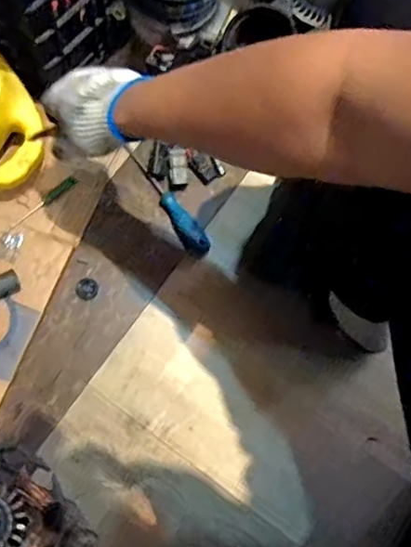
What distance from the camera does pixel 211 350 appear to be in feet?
2.39

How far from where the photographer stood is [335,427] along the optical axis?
726 millimetres

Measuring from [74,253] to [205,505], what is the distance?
36.0 cm

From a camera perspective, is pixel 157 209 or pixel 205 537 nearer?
pixel 205 537

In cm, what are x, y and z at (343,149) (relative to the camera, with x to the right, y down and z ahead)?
(8.1, -7.3, 32.7)

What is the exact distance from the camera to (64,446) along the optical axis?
686 millimetres

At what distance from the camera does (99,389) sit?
27.69 inches

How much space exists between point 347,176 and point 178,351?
17.02 inches

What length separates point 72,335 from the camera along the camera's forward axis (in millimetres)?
718

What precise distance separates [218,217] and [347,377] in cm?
27.1

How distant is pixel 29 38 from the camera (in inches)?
26.02

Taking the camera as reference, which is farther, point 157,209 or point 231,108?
point 157,209

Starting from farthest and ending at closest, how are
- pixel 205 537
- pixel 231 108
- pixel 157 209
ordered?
pixel 157 209 → pixel 205 537 → pixel 231 108

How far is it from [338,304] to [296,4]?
44.2 cm

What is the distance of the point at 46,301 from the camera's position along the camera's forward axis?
720 millimetres

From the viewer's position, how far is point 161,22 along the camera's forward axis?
0.66m

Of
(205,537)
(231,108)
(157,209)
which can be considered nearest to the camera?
(231,108)

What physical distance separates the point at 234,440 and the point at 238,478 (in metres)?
0.04

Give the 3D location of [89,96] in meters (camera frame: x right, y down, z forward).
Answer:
(-0.107, -0.165, 0.502)

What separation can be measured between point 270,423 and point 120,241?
31.2 cm

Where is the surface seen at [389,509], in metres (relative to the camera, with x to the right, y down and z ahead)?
(0.225, 0.290, 0.698)

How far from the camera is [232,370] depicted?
72.5 centimetres

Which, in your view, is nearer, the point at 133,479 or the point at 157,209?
the point at 133,479
